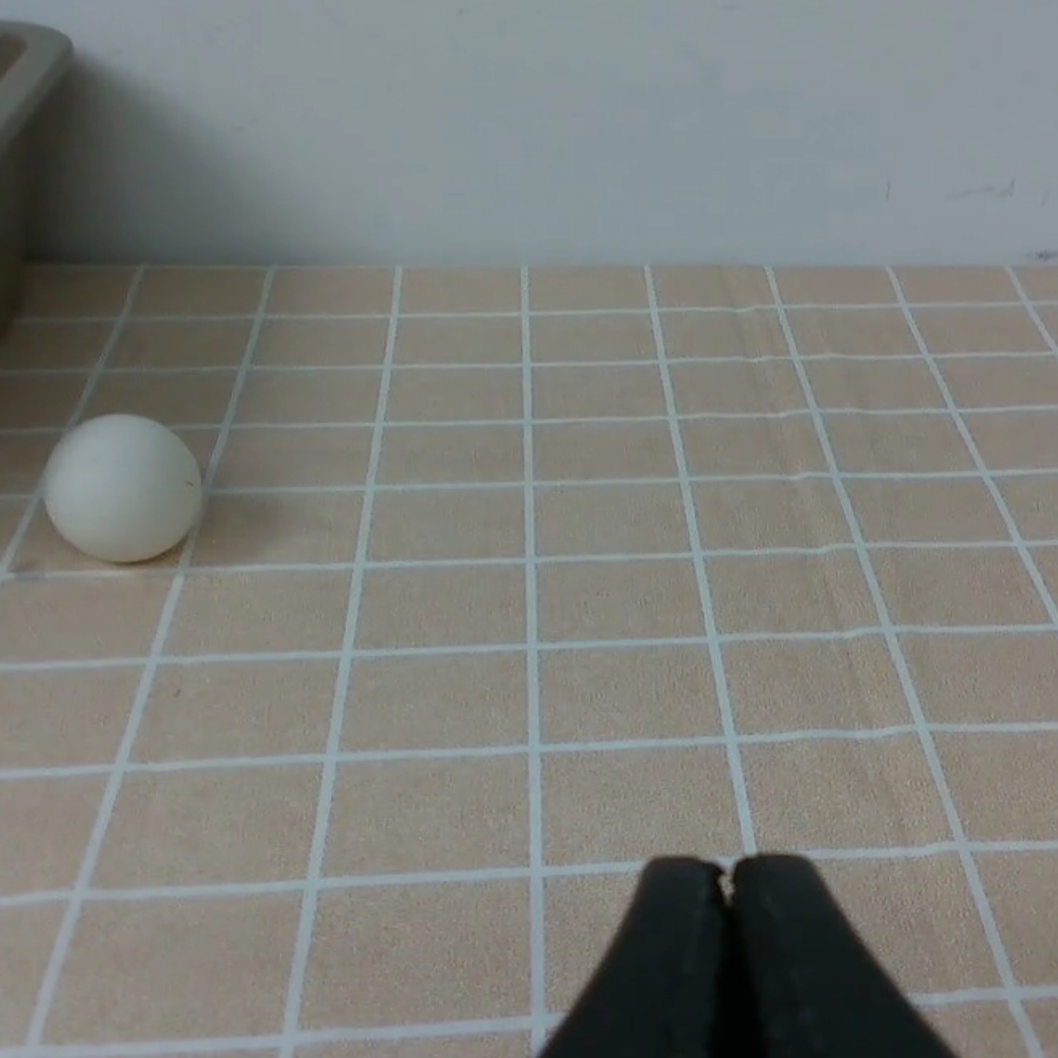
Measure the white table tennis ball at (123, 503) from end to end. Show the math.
Actual size ≈ 4.0 cm
Edges: (123, 415), (123, 561)
Size in pixels = 561 − 415 = 146 px
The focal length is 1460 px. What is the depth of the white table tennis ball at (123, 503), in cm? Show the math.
Distance = focal length × actual size ÷ size in pixels = 1460 × 4.0 ÷ 146 = 40.0 cm
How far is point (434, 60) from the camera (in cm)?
52.4
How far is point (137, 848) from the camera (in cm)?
32.7
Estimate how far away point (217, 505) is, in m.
0.436
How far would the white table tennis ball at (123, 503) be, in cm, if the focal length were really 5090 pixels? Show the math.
Distance = focal length × actual size ÷ size in pixels = 5090 × 4.0 ÷ 146 = 139.5 cm
